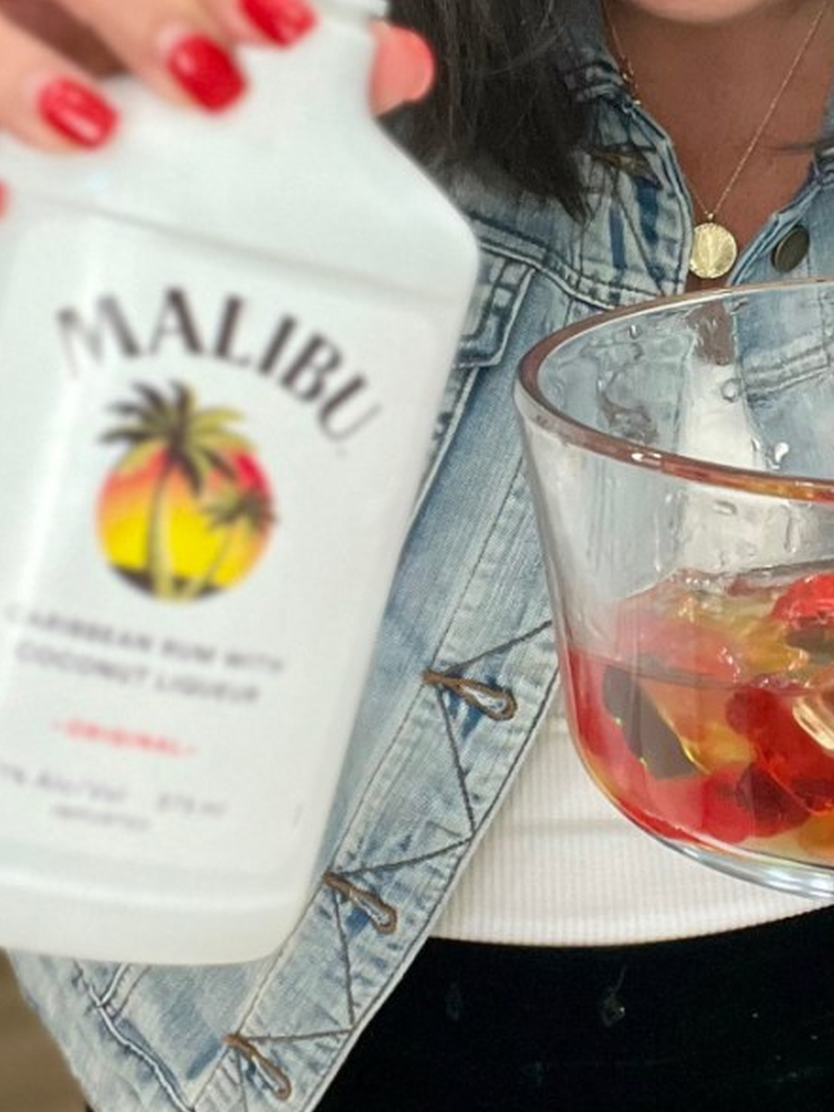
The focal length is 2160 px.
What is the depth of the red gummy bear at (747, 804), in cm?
50.3
